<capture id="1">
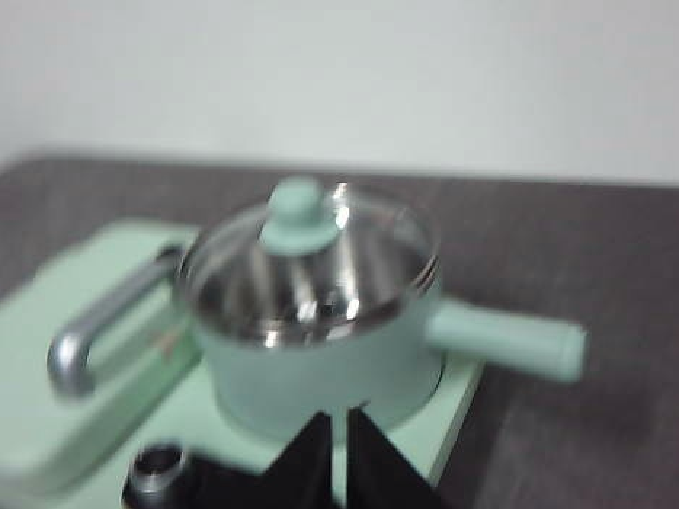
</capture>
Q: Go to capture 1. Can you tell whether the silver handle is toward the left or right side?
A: left
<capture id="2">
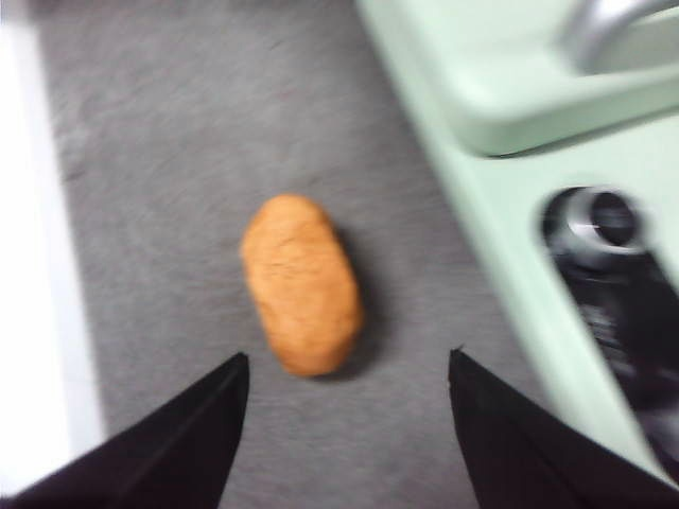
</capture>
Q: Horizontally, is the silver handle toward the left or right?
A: right
